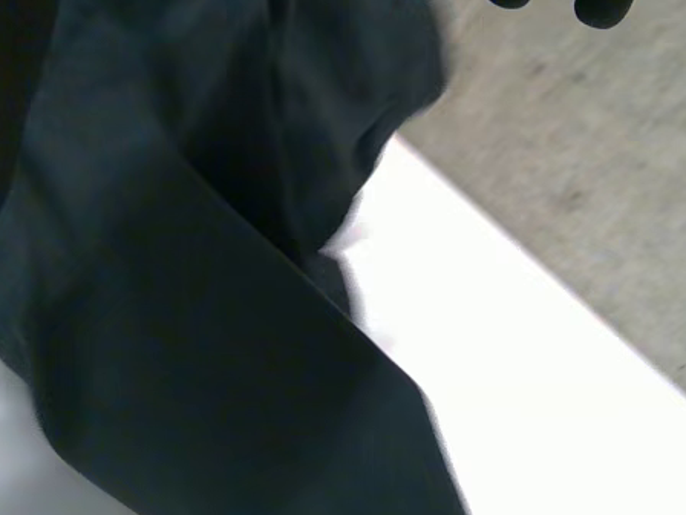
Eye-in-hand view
**Question:** How far off is the surface at (561,221) from whoever took this picture?
**Answer:** The depth of the surface at (561,221) is 0.644 m.

**Question:** Range to the surface at (651,239)?
**Answer:** The range from the camera to the surface at (651,239) is 0.609 m.

**Question:** How far apart, point to point, are the surface at (561,221) and the surface at (438,123)?
**Answer:** The vector from the surface at (561,221) to the surface at (438,123) has a length of 0.170 m.

**Question:** I'd like the distance from the camera to the surface at (504,75).
**Answer:** Looking through the camera, the surface at (504,75) is about 0.635 m away.

**Question:** Need depth of the surface at (504,46) from the camera.
**Answer:** From where the picture was taken, the surface at (504,46) is about 0.627 m away.

**Question:** depth of the surface at (573,218)
**Answer:** The scene depth at the surface at (573,218) is 0.638 m.

